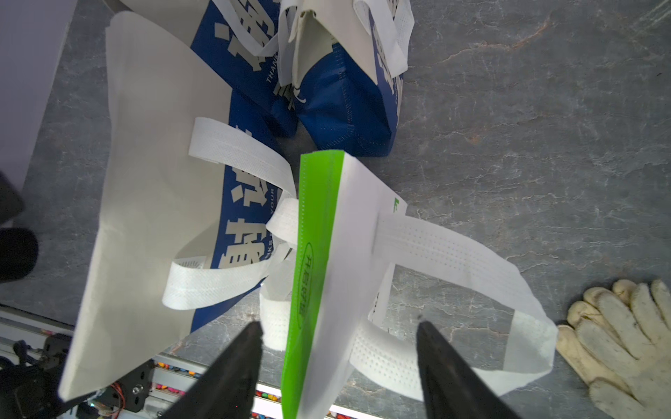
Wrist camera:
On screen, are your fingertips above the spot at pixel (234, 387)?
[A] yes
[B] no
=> [A]
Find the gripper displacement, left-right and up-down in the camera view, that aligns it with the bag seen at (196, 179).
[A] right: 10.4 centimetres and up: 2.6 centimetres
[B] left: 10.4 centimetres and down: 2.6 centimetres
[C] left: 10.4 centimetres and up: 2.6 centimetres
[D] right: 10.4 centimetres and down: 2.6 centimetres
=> [C]
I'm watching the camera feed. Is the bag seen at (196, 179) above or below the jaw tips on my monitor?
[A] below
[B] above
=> [B]
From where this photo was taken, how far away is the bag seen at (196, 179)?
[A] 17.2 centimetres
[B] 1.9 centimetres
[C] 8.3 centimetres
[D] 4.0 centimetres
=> [A]
